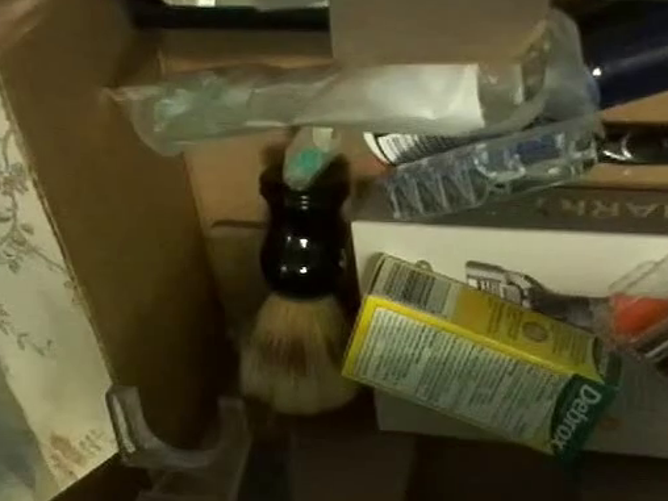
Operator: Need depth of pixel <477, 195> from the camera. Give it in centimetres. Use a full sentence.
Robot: The camera sees pixel <477, 195> at a depth of 33.6cm.
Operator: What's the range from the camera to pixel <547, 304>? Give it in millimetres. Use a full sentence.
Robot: In camera coordinates, pixel <547, 304> has a depth of 379mm.
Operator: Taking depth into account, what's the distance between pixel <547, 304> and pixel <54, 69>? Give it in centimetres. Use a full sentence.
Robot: From pixel <547, 304> to pixel <54, 69> it is 20.0cm.
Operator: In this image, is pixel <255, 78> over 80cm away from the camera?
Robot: no
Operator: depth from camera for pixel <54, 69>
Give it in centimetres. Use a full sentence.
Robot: The estimated depth of pixel <54, 69> from the camera is 33.2cm.
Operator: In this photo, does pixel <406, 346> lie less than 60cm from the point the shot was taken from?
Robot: yes
